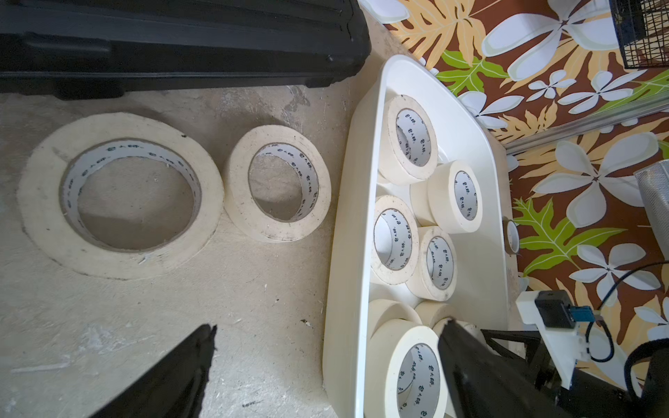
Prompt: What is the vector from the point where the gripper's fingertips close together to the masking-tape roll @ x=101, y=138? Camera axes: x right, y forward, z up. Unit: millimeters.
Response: (-164, 71, 95)

